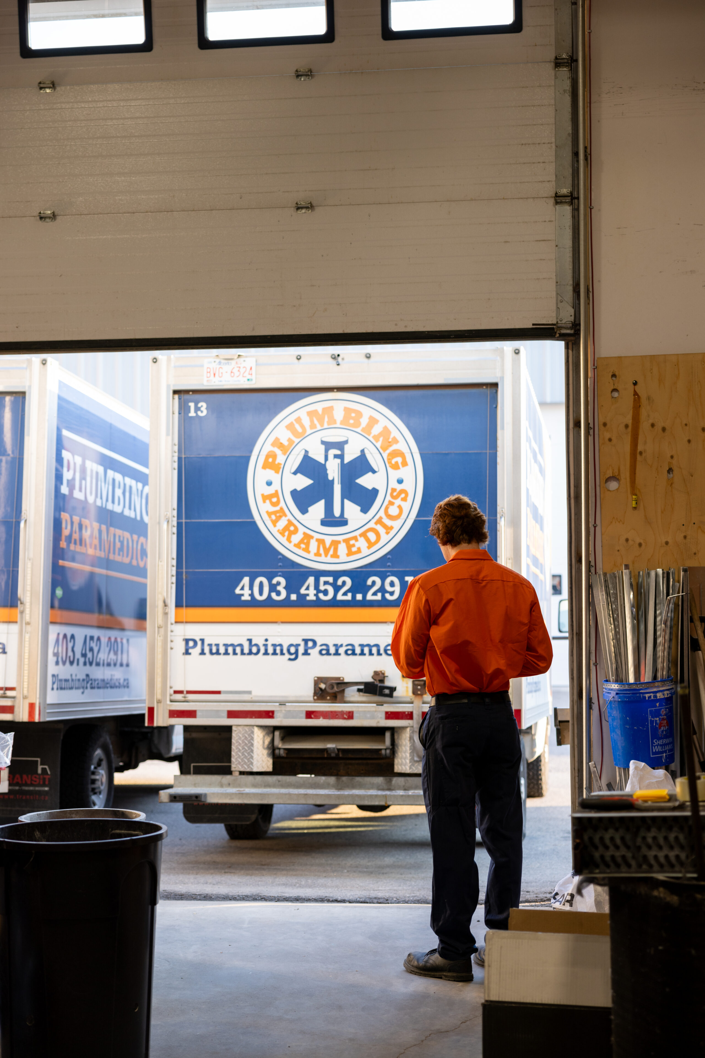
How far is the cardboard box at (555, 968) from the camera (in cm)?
287.7
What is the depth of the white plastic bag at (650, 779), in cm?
383.8
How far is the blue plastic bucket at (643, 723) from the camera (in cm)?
404.3
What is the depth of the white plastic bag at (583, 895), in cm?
418.8
